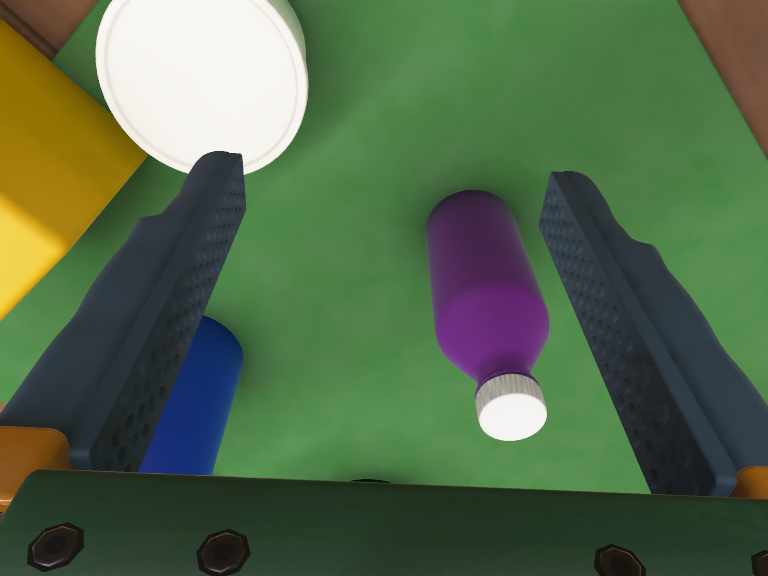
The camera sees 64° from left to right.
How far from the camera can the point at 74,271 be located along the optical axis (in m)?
0.541

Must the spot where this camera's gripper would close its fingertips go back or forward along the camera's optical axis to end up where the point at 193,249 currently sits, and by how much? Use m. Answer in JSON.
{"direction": "back", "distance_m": 0.046}

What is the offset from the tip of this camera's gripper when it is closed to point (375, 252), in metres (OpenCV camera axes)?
(-0.010, -0.004, 0.363)

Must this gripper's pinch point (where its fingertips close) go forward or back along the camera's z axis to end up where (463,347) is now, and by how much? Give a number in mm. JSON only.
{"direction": "forward", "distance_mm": 212}

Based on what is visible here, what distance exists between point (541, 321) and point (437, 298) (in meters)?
0.071

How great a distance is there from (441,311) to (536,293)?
0.062m

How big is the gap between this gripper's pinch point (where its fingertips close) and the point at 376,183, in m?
0.331

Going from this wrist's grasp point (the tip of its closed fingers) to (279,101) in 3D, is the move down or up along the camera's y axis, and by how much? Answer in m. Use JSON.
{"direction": "up", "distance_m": 0.087}

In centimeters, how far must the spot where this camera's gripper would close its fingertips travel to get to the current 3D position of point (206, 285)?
6.1

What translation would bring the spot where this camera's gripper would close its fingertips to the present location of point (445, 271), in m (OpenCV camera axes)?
(0.039, 0.015, 0.255)

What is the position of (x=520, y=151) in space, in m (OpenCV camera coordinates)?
(0.106, -0.106, 0.477)

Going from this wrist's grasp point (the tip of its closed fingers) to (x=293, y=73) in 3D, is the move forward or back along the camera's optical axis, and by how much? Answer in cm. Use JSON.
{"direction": "forward", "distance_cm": 19.7}

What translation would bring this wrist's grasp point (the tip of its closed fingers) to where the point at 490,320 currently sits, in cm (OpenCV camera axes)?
(6.2, 4.6, 20.6)

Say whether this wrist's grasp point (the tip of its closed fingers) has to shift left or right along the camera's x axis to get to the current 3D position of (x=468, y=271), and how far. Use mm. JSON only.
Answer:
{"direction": "right", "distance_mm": 52}

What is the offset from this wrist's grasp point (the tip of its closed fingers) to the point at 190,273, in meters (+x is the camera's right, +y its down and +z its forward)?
(-0.040, 0.024, -0.050)

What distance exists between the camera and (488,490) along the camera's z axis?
0.064 m

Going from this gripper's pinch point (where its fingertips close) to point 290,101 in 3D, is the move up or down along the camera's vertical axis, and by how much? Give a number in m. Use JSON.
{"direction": "up", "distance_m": 0.087}

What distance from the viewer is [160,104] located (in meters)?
0.374

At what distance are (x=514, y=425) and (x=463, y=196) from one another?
20.8cm

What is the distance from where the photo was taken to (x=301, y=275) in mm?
543
